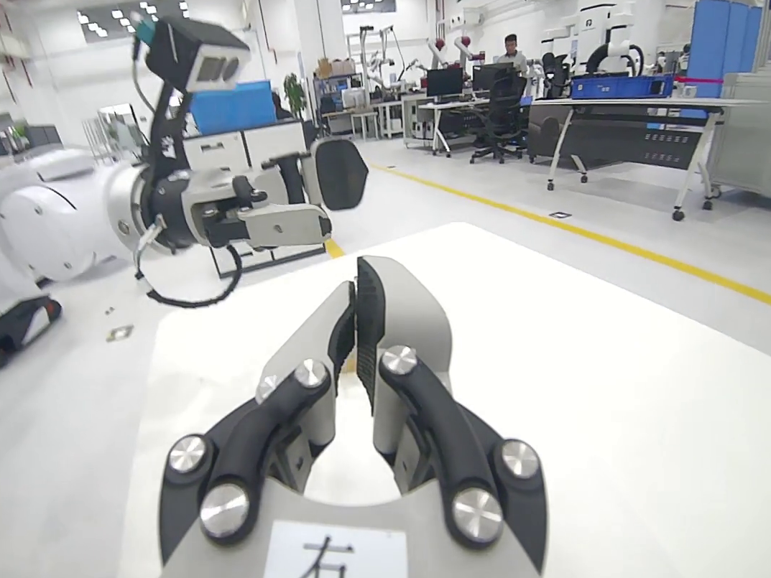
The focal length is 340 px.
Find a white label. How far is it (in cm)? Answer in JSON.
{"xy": [317, 568], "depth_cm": 5.7}
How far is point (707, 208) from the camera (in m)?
2.29
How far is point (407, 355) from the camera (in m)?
0.10
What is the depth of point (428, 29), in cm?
690.0
